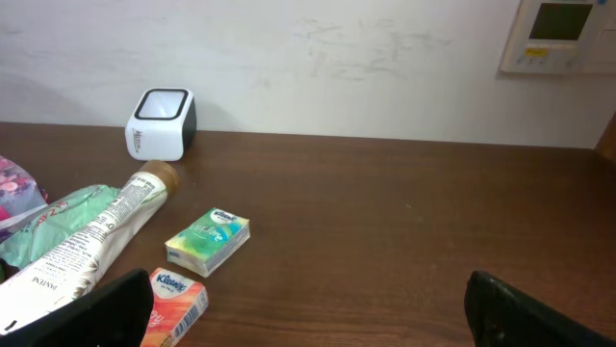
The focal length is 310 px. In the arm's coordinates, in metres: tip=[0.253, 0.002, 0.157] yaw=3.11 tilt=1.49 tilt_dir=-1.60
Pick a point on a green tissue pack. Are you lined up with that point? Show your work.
Green tissue pack: at (199, 249)
Spot straight below the gripper: below the picture
Gap right in the picture ≈ -0.099 m
Gap up in the picture ≈ 0.162 m
Picture right, in the arm's axes = (cos(yaw), sin(yaw)) = (cos(3.11), sin(3.11)) = (-1.000, 0.032)
Picture up, in the arm's axes = (-sin(yaw), cos(yaw)) = (-0.032, -1.000)
Move = gap right · picture right + gap up · picture up = -0.099 · (-1.000, 0.032) + 0.162 · (-0.032, -1.000) = (0.094, -0.165) m
New position = tip + move = (0.253, 0.002) + (0.094, -0.165) = (0.347, -0.163) m
Distance to move = √(0.094² + (-0.165)²) = 0.190 m
Lined up (within 0.02 m)? 0.190 ≥ 0.02, so no
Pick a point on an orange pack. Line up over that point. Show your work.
Orange pack: at (180, 294)
Spot straight below the gripper: below the picture
Gap right in the picture ≈ -0.102 m
Gap up in the picture ≈ 0.112 m
Picture right, in the arm's axes = (cos(yaw), sin(yaw)) = (cos(3.11), sin(3.11)) = (-1.000, 0.032)
Picture up, in the arm's axes = (-sin(yaw), cos(yaw)) = (-0.032, -1.000)
Move = gap right · picture right + gap up · picture up = -0.102 · (-1.000, 0.032) + 0.112 · (-0.032, -1.000) = (0.098, -0.115) m
New position = tip + move = (0.253, 0.002) + (0.098, -0.115) = (0.351, -0.113) m
Distance to move = √(0.098² + (-0.115)²) = 0.151 m
Already lined up (within 0.02 m)? 0.151 ≥ 0.02, so no
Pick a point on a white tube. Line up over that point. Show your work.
White tube: at (63, 275)
Spot straight below the gripper: below the picture
Gap right in the picture ≈ -0.204 m
Gap up in the picture ≈ 0.121 m
Picture right, in the arm's axes = (cos(yaw), sin(yaw)) = (cos(3.11), sin(3.11)) = (-1.000, 0.032)
Picture up, in the arm's axes = (-sin(yaw), cos(yaw)) = (-0.032, -1.000)
Move = gap right · picture right + gap up · picture up = -0.204 · (-1.000, 0.032) + 0.121 · (-0.032, -1.000) = (0.200, -0.128) m
New position = tip + move = (0.253, 0.002) + (0.200, -0.128) = (0.453, -0.126) m
Distance to move = √(0.200² + (-0.128)²) = 0.237 m
Already lined up (within 0.02 m)? 0.237 ≥ 0.02, so no
